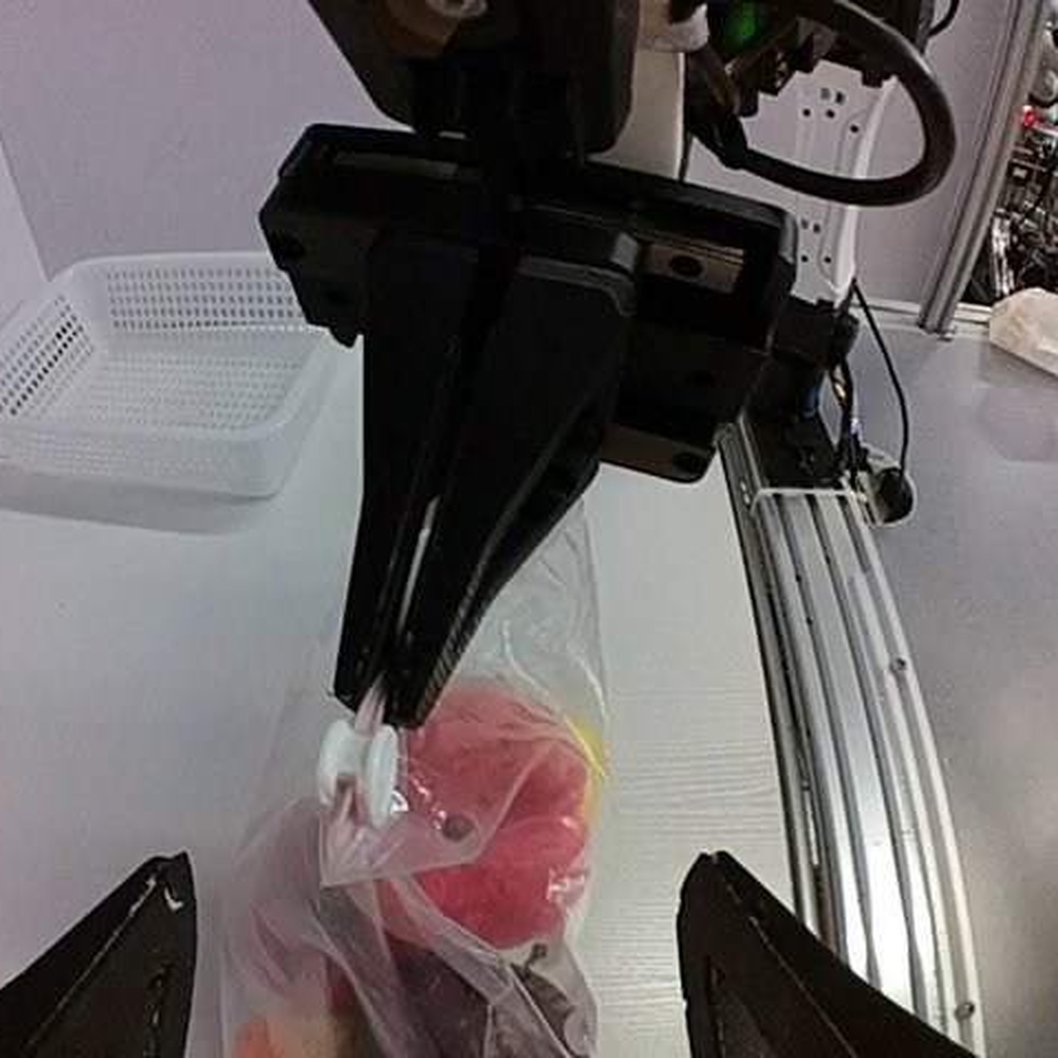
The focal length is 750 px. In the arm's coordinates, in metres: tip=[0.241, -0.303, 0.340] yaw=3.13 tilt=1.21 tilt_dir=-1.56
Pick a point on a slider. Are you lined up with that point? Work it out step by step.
Slider: at (355, 768)
Where the gripper would land if it went straight down: (478, 1048)
Error right in the image ≈ -0.013 m
Error up in the image ≈ 0.024 m
Image right, in the arm's axes = (cos(yaw), sin(yaw)) = (cos(3.13), sin(3.13)) = (-1.000, 0.012)
Image up, in the arm's axes = (-sin(yaw), cos(yaw)) = (-0.012, -1.000)
Move = error right × image right + error up × image up = -0.013 × (-1.000, 0.012) + 0.024 × (-0.012, -1.000) = (0.013, -0.024) m
Target = tip + move = (0.241, -0.303) + (0.013, -0.024) = (0.254, -0.327) m
Length of the move = √(0.013² + (-0.024)²) = 0.027 m
Lined up (within 0.02 m)? 0.027 ≥ 0.02, so no
